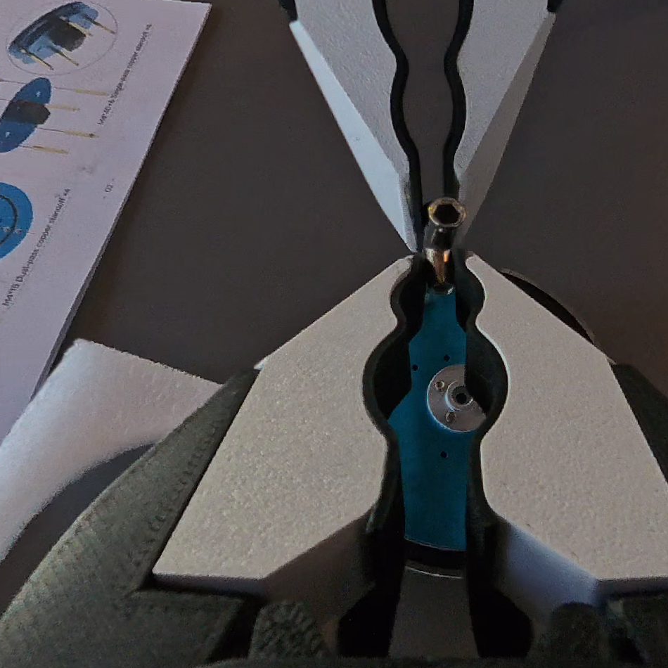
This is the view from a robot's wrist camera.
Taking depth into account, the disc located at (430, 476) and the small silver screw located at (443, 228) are 6.8 cm apart.
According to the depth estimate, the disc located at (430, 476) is 15.6 cm from the camera.
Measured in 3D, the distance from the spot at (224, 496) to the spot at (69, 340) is 15.8 cm.
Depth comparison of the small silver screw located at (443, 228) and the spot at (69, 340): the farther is the spot at (69, 340).
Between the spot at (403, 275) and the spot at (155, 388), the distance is 9.9 cm.
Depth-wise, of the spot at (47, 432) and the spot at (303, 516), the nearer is the spot at (303, 516).
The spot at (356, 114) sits 14.1 cm from the camera.
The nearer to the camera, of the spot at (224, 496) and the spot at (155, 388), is the spot at (224, 496).
